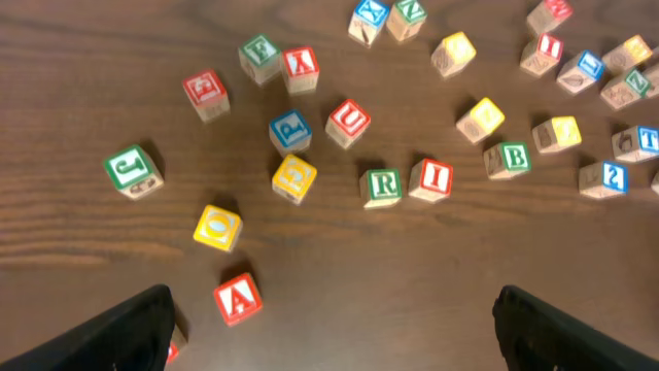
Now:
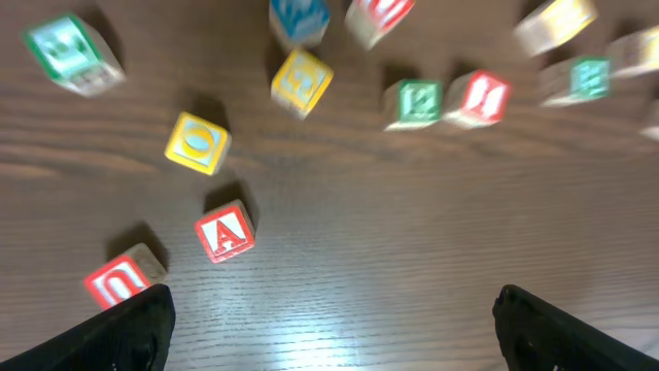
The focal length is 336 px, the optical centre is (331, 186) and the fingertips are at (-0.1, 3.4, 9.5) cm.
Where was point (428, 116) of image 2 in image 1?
[393, 195]
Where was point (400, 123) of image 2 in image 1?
[373, 203]
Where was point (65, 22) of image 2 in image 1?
[131, 149]
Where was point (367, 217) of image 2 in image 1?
[356, 283]
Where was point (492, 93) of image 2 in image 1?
[441, 174]
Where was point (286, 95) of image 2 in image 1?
[283, 188]
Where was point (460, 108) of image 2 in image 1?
[419, 187]
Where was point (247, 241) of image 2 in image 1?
[256, 304]
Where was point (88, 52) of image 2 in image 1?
[143, 168]
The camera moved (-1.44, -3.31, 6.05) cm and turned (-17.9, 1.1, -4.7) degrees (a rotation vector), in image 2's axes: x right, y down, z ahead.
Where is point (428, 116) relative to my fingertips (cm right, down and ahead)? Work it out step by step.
Same point in image 1: (393, 195)
Lens distortion: small
Without the rotation = (393, 195) rotated by (17.9, -1.1, 4.7) degrees = (392, 93)
Shift in x = 392 - 428 = -36 px
Pixels from centre = 392 - 331 = 61 px
Depth = (focal length · move right - pixels from centre · move ahead) / shift = (336 · (-1.44) - 61 · 6.05) / (-36) = (-483.84 - 369.05) / (-36) = -852.89 / (-36) = 23.7 cm
Right of the camera = (x - centre x) · depth / focal length = (428 - 331) · 23.7 / 336 = 6.8 cm
Down from the camera = (y - centre y) · depth / focal length = (116 - 186) · 23.7 / 336 = -4.9 cm
From the fingertips = (right, down, depth) - fingertips = (6.8, -4.9, 23.7) - (-0.1, 3.4, 9.5) = (6.9, -8.3, 14.2) cm
If I closed now, would that point be between the fingertips? no
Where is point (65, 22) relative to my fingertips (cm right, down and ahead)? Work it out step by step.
Same point in image 1: (131, 149)
Lens distortion: small
Without the rotation = (131, 149) rotated by (17.9, -1.1, 4.7) degrees = (110, 15)
Shift in x = 110 - 65 = 45 px
Pixels from centre = 110 - 331 = -221 px
Depth = (focal length · move right - pixels from centre · move ahead) / shift = (336 · (-1.44) - (-221) · 6.05) / 45 = (-483.84 - (-1337.05)) / 45 = 853.21 / 45 = 19.0 cm
Right of the camera ≈ -15.3 cm
Down from the camera ≈ -9.4 cm
From the fingertips = (right, down, depth) - fingertips = (-15.3, -9.4, 19.0) - (-0.1, 3.4, 9.5) = (-15.2, -12.8, 9.5) cm
If I closed now, would that point be between the fingertips? no
